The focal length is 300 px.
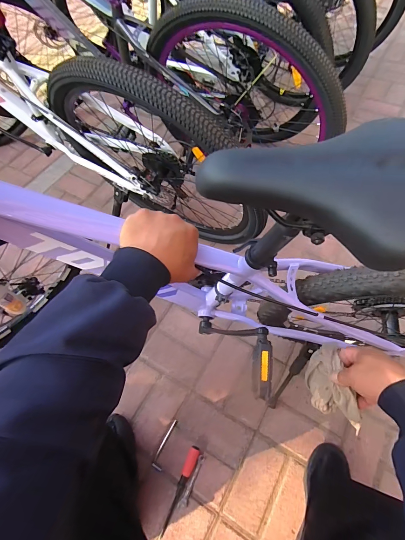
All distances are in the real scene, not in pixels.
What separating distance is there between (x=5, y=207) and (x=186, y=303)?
371 mm

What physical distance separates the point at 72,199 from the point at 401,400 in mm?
1244

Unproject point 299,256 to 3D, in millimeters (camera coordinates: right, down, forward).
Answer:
(342, -49, 1052)

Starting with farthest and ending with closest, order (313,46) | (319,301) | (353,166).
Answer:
1. (313,46)
2. (319,301)
3. (353,166)

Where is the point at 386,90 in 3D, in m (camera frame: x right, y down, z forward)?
(0.873, -0.855, 1.413)

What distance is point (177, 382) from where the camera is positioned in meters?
0.867

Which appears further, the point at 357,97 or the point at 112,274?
the point at 357,97

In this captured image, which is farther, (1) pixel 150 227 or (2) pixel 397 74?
(2) pixel 397 74

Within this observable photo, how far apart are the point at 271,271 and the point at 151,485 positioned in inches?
25.96

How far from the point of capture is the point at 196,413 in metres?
0.824

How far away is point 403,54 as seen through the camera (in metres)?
1.514

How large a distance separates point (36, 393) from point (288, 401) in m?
0.738

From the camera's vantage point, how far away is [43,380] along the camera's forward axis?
0.245m

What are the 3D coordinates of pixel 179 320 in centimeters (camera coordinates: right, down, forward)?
(-7.4, 16.2, 96.2)

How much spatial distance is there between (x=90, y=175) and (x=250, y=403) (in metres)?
1.107

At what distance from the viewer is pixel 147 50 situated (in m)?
0.806

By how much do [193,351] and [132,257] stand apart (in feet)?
1.977

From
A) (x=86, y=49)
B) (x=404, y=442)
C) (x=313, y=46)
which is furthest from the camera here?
(x=86, y=49)

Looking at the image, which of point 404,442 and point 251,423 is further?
point 251,423

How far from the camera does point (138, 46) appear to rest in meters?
0.818

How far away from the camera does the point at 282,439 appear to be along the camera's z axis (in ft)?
2.578

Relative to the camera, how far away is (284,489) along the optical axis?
73.2cm

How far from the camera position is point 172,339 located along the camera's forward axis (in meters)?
0.933
